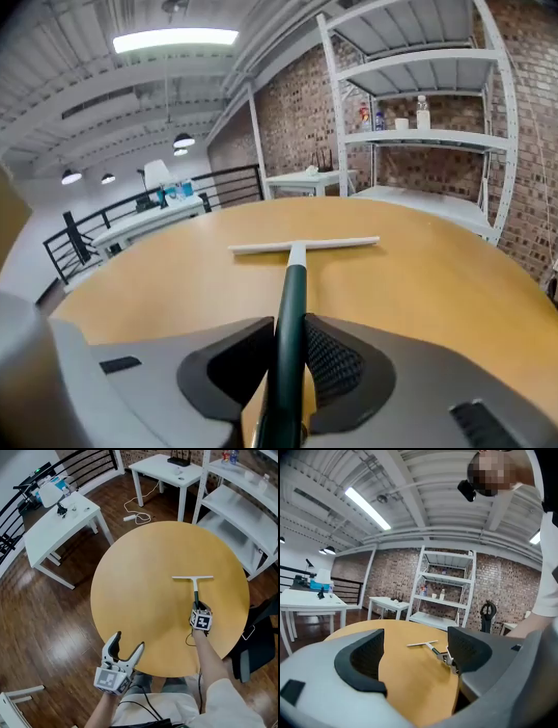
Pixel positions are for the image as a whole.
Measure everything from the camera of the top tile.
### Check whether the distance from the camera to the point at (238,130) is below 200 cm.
no

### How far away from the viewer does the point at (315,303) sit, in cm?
15.5 cm

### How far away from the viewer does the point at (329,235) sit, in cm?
28.8 cm

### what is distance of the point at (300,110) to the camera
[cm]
190.6 cm

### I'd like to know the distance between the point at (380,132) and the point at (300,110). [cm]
162.5 cm

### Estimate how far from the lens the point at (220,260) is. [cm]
27.1 cm

